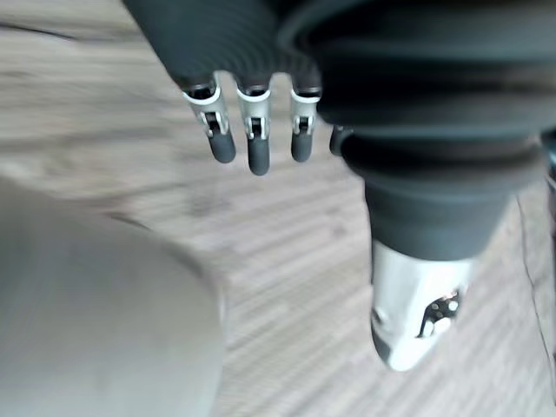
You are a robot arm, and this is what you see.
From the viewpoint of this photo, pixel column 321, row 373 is 0.803 m away.
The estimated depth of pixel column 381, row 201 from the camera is 0.068 m.
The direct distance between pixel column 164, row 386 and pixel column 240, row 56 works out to 0.235 m.
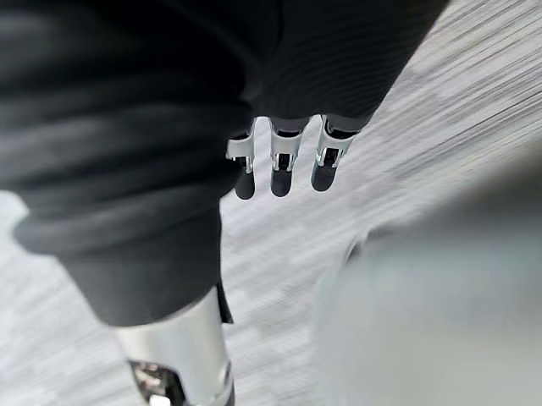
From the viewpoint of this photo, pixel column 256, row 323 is 0.673 m away.
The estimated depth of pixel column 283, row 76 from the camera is 0.070 m.
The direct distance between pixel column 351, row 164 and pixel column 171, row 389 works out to 0.653 m.
